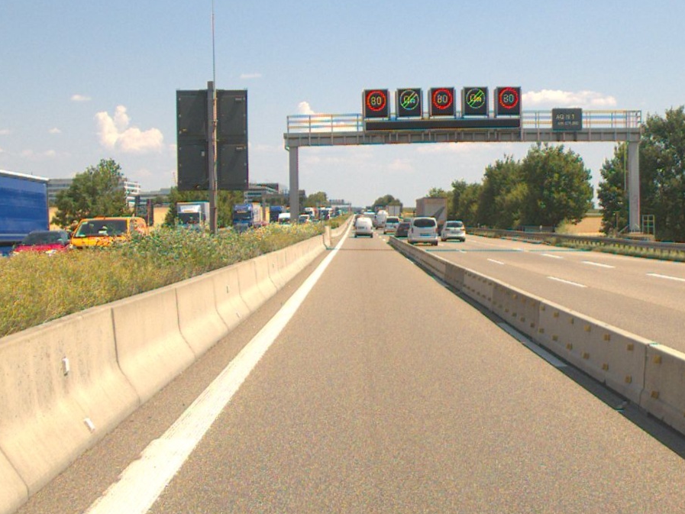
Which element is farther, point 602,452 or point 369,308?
point 369,308

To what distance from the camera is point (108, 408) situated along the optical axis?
365 inches

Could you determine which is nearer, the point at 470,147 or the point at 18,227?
the point at 18,227

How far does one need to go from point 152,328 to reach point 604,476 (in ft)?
18.7

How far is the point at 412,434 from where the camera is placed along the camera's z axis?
9123 mm

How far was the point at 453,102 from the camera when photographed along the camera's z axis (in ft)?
232

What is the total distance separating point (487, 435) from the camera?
9.04 metres

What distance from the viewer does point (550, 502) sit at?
692cm

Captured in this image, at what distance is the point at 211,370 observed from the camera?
13.2m

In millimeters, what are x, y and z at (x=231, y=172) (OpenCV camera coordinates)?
(-2862, -2073, 31848)

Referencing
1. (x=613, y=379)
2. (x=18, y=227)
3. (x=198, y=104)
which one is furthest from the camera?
(x=18, y=227)

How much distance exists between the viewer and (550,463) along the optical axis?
26.7ft

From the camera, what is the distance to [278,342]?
1622 cm

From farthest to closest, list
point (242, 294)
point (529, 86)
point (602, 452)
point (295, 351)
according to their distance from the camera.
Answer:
point (529, 86)
point (242, 294)
point (295, 351)
point (602, 452)

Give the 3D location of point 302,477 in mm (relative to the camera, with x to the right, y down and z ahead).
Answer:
(-240, 1283, 7584)

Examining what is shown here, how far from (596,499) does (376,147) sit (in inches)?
2535

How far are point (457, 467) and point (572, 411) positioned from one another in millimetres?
2569

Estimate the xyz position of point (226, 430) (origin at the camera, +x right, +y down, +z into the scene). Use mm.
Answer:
(-863, 1230, 9274)

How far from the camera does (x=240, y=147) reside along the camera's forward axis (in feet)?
104

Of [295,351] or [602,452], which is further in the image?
[295,351]

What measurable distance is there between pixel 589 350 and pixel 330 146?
5930cm

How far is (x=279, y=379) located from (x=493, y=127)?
5955 centimetres

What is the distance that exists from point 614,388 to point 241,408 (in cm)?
369
